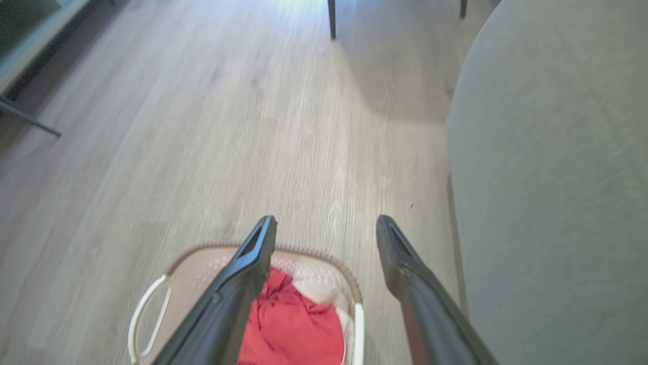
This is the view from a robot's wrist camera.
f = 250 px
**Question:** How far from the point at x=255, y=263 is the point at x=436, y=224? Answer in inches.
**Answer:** 17.9 in

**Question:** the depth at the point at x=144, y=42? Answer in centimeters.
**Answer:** 115.4 cm

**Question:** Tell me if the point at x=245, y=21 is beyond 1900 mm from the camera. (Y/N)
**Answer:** N

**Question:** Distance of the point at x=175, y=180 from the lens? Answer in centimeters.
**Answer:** 68.2 cm

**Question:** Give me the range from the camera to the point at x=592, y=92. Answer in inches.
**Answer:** 6.4 in

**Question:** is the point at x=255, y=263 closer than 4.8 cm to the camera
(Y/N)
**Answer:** N

